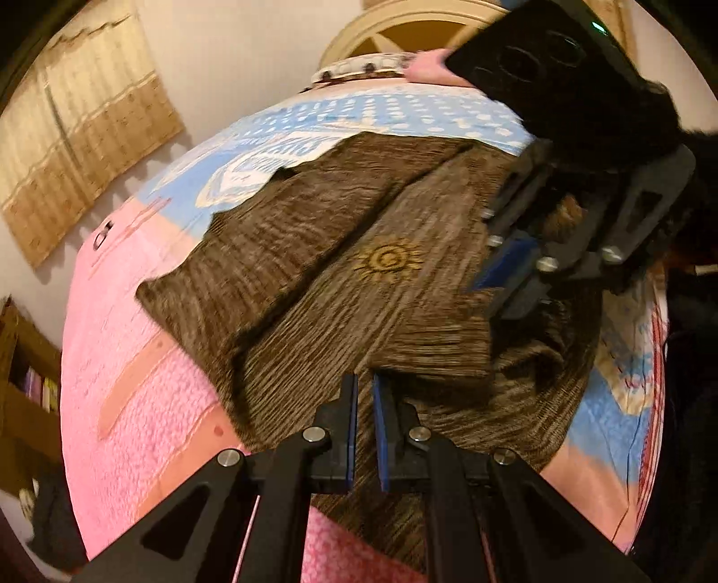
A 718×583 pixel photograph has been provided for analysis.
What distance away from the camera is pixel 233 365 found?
0.546 ft

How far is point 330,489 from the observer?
0.206ft

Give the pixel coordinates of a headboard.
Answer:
(403, 31)

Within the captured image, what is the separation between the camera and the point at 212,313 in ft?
0.657

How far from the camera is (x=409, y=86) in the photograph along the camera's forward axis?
0.727 m

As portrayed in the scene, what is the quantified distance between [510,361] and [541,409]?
34mm

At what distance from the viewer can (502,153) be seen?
0.276 meters

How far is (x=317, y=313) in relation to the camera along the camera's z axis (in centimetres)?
18.6

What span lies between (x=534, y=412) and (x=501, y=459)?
3.10 inches

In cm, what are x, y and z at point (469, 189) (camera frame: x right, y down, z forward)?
(10.9, -12.0, 24.5)

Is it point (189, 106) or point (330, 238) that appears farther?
point (189, 106)

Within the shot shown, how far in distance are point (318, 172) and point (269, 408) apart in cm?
28.4

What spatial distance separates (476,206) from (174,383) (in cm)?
29.9

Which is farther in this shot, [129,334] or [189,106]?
[189,106]

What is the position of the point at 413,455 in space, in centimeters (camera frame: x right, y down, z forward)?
(1.5, 4.3, 7.1)

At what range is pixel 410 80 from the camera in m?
0.751

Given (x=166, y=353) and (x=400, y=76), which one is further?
(x=400, y=76)

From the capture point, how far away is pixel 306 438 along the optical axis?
7.5 centimetres
